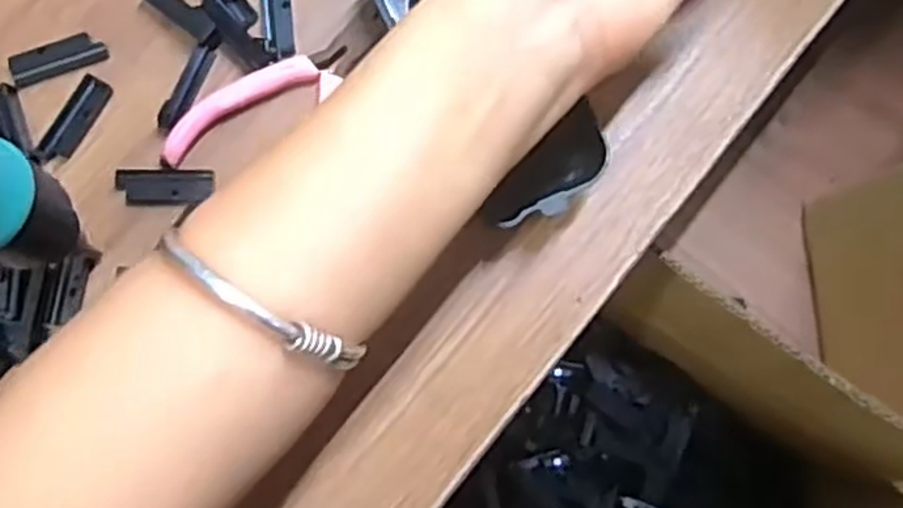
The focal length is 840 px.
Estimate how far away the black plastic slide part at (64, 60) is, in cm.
31.8
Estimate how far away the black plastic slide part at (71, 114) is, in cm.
31.2
